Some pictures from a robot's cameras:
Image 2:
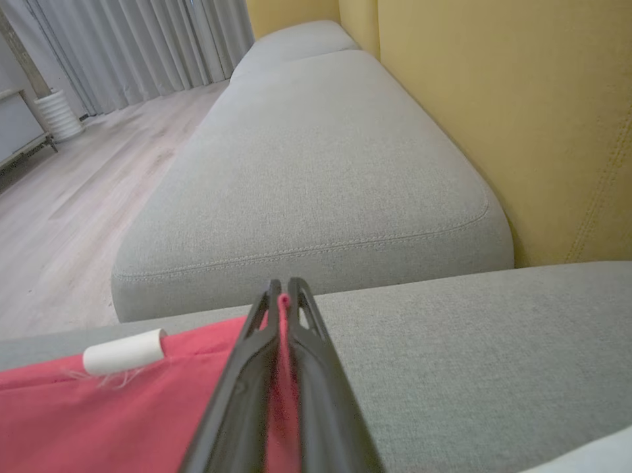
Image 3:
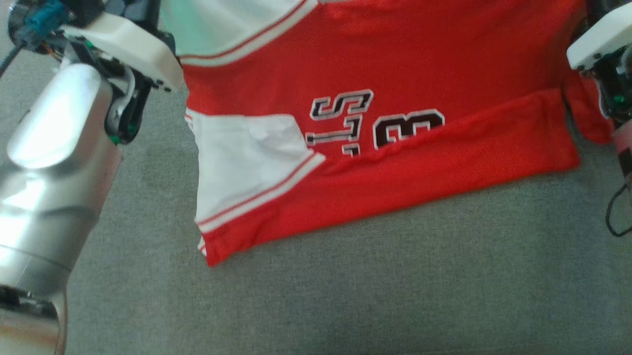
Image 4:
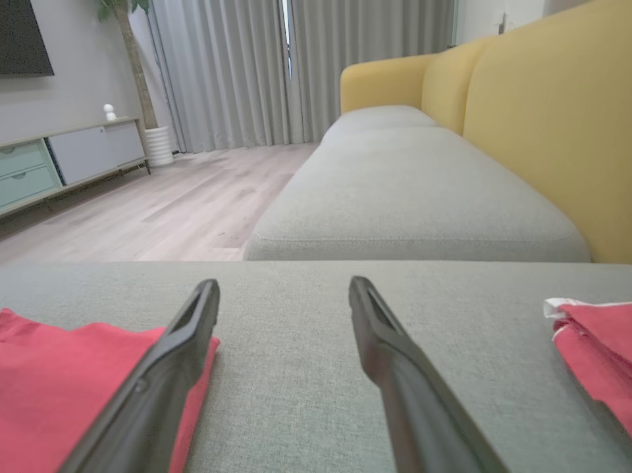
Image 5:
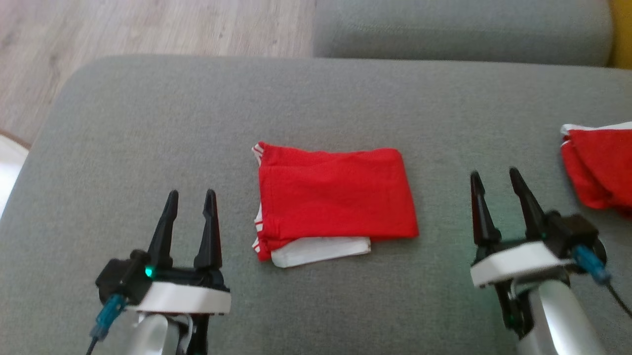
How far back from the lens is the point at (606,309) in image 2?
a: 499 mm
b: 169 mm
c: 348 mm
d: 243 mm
d

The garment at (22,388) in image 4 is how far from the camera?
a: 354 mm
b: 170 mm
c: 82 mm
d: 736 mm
b

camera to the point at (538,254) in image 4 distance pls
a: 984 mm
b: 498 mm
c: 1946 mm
b

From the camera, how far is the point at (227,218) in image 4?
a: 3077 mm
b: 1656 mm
b

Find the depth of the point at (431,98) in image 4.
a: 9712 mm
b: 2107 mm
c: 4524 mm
b

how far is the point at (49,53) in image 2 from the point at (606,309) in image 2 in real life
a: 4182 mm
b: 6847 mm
a

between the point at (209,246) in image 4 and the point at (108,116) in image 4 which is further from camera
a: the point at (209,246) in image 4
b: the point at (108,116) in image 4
b

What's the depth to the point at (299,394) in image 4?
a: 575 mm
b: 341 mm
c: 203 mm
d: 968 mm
c

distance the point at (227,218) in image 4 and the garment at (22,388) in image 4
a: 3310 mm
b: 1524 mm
b

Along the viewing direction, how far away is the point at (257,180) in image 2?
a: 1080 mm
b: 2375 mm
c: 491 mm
c

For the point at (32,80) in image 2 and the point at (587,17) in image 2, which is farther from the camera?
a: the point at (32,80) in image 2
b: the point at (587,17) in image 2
a

